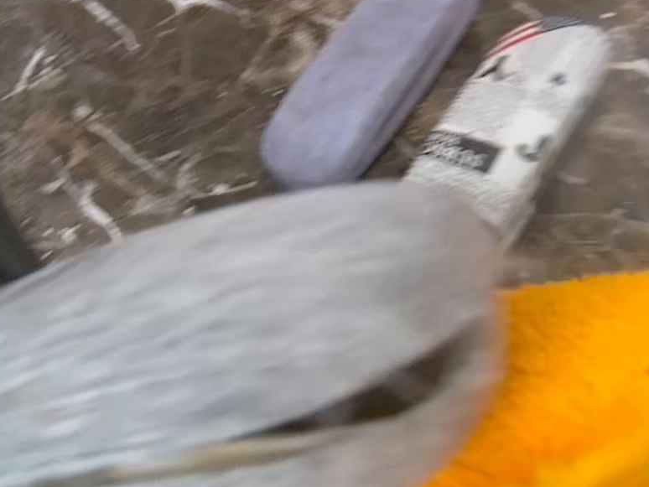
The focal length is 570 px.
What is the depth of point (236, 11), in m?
0.396
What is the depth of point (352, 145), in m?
0.296
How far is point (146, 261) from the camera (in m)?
0.063
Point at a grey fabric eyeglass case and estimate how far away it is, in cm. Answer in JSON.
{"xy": [371, 74], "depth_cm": 30.1}
